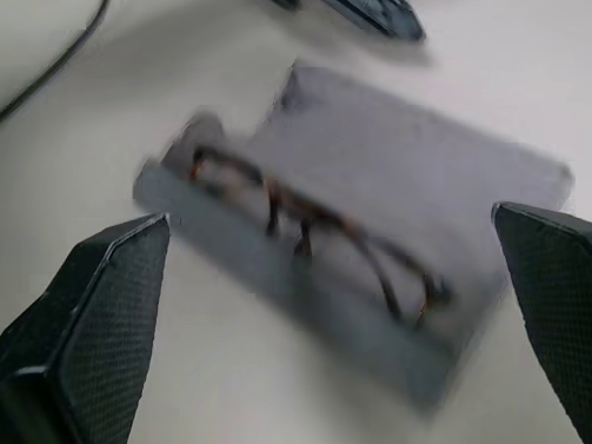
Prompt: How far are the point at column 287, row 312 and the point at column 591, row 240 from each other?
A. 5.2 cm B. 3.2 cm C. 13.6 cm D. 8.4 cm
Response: C

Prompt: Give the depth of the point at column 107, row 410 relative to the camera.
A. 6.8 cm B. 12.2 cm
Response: A

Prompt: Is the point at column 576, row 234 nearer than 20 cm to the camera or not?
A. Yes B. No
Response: A

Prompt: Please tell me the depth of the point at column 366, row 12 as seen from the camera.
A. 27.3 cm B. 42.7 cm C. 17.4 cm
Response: A

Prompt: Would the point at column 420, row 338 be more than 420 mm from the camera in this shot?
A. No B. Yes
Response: A

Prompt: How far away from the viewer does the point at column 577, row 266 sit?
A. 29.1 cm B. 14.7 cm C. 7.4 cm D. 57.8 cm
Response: C

